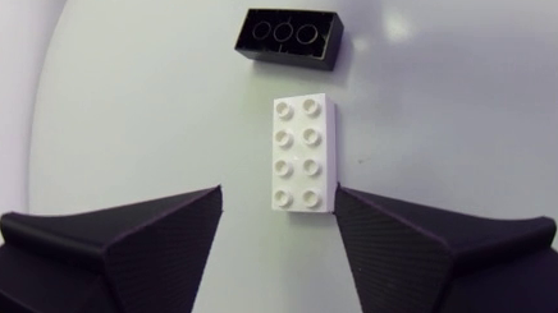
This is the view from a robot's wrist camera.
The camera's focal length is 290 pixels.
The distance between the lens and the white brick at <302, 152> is 16.7 cm.
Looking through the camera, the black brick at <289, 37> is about 16.3 cm away.
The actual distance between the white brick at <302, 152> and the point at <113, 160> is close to 20.7 cm.
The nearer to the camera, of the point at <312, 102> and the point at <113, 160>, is the point at <312, 102>.
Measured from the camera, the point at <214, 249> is 19.8 cm away.
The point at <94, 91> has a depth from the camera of 30.1 cm.
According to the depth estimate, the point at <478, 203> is 12.9 cm from the camera.
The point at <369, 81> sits 16.1 cm from the camera.
